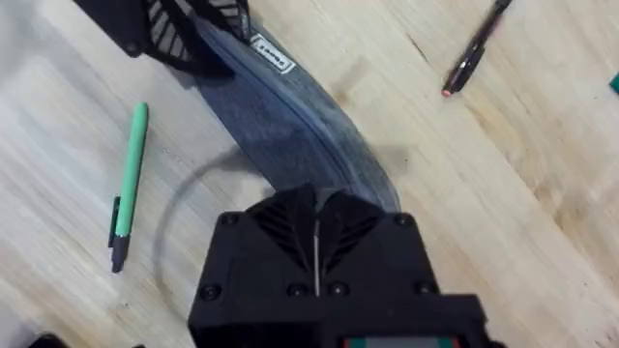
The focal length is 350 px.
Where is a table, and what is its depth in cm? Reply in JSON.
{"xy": [503, 193], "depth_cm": 34.5}
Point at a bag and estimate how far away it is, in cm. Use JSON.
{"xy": [289, 135], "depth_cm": 23.9}
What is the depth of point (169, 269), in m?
0.31
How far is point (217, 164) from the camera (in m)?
0.31
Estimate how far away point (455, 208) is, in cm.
34.0
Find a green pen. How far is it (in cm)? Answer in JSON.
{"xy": [130, 184], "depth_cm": 29.5}
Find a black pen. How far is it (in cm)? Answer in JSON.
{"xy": [476, 47], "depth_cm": 32.4}
